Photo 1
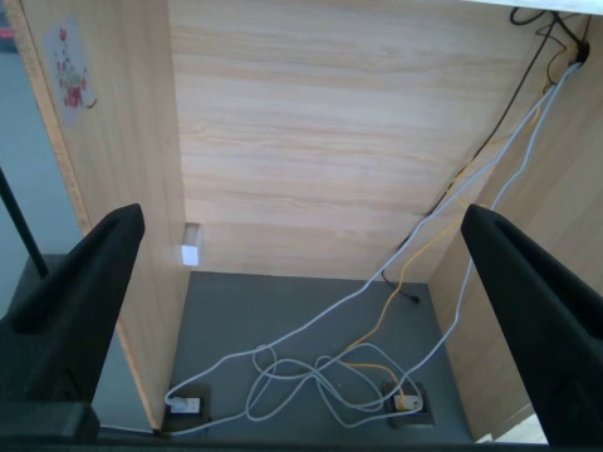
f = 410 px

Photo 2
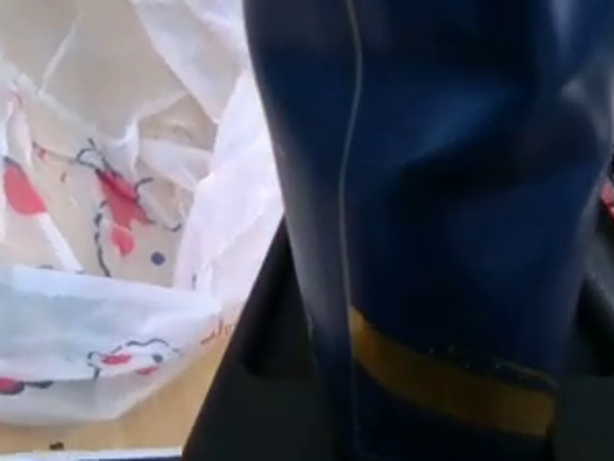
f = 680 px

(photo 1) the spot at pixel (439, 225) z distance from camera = 1.13m.
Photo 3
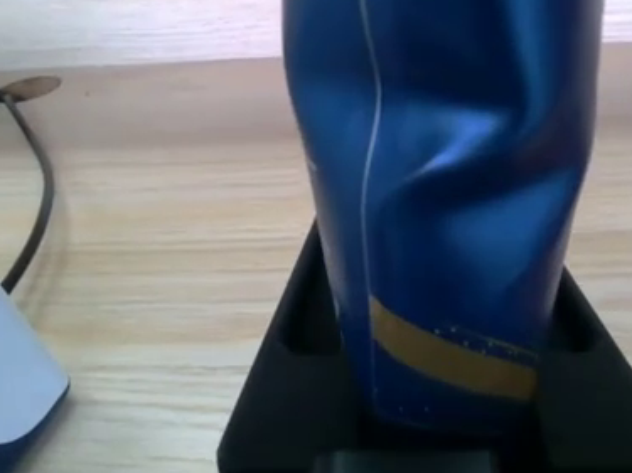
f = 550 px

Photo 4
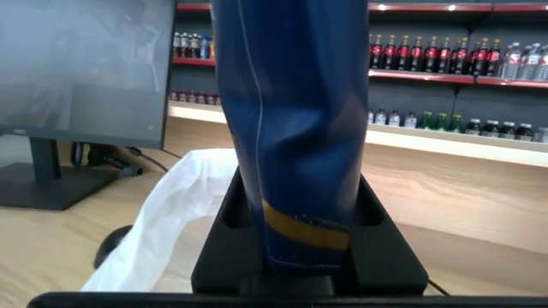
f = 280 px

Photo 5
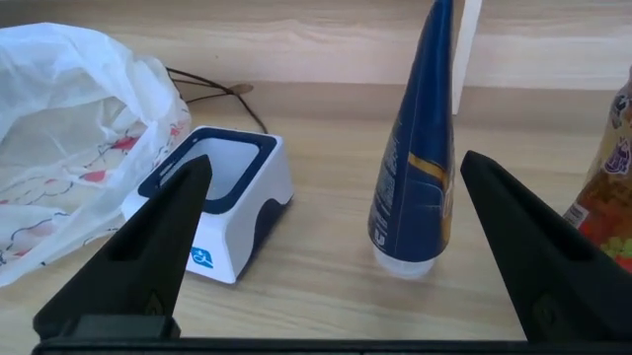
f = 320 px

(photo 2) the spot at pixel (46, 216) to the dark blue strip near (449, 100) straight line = 0.30m.
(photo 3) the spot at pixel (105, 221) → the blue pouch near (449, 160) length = 0.26m.
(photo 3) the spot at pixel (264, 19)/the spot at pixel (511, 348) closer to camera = The spot at pixel (511, 348).
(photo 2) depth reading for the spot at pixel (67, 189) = 0.35m.
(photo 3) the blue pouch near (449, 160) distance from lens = 0.05m.
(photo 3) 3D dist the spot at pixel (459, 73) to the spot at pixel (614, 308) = 0.19m.
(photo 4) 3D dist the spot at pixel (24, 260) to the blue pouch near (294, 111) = 0.45m.
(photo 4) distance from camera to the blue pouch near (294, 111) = 0.05m.
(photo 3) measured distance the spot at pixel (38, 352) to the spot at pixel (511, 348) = 0.17m.
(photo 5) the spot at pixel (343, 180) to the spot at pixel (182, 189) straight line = 0.25m.
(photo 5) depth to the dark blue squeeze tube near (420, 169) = 0.16m.
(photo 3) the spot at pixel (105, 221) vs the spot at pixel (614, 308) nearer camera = The spot at pixel (614, 308).
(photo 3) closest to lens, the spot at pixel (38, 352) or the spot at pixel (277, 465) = The spot at pixel (277, 465).
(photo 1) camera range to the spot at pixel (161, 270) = 0.80m.
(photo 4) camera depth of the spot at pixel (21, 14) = 0.49m.
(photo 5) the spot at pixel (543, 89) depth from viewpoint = 0.46m.
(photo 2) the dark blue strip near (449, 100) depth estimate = 0.05m.
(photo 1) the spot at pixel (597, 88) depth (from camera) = 0.77m.
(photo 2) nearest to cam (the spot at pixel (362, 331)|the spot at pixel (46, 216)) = The spot at pixel (362, 331).
